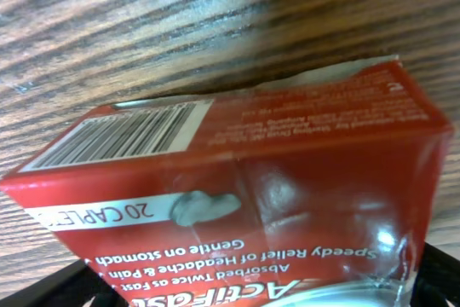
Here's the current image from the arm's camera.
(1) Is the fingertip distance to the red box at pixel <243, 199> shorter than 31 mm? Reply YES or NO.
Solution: NO
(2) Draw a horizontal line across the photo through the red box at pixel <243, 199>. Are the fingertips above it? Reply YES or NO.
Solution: NO
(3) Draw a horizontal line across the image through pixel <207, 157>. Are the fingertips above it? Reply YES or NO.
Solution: NO
